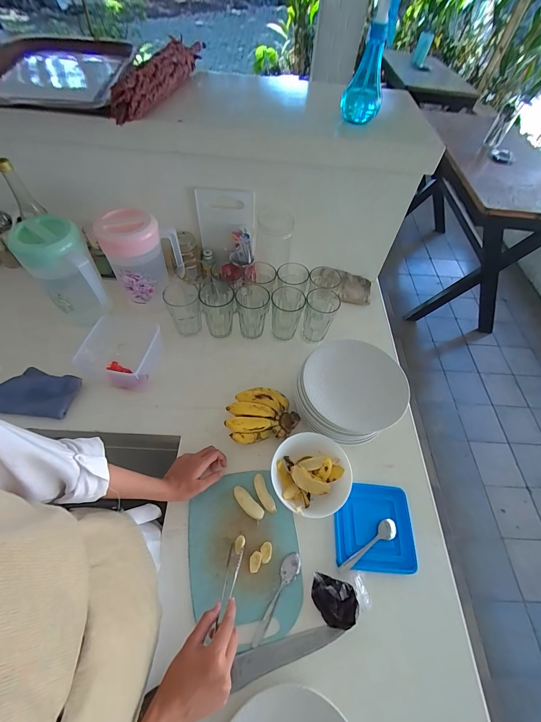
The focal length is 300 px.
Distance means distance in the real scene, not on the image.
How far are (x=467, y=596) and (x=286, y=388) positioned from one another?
1.103m

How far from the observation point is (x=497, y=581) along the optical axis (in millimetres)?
1109

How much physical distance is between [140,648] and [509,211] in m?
1.695

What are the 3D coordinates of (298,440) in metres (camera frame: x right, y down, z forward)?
(0.054, 0.152, 0.570)

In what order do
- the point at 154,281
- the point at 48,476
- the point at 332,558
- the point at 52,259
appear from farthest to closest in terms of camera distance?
the point at 154,281 > the point at 52,259 > the point at 332,558 > the point at 48,476

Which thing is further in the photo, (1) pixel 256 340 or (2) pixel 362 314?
(2) pixel 362 314

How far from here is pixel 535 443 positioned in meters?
1.439

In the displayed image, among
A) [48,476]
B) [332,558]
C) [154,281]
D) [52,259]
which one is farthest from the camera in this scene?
[154,281]

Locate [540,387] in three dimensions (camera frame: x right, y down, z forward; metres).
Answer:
(1.492, 0.144, 1.638)

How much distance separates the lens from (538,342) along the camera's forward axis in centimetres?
181.6

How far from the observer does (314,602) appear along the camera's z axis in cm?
47.0

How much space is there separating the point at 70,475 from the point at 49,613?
0.140 meters

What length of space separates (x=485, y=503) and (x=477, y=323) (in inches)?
42.16

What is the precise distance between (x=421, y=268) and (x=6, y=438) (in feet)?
8.318

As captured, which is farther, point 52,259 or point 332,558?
point 52,259

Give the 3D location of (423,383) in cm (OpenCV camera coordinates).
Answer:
(83.9, 12.5, 163.0)

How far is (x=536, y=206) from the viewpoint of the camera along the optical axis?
121.9 cm

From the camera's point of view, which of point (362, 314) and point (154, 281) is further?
point (362, 314)

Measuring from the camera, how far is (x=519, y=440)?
145.2cm

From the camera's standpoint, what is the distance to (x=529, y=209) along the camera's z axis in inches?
48.28

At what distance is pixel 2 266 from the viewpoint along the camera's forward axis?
81.6 centimetres

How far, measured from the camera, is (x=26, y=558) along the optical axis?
206 millimetres

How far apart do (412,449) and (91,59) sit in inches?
48.77
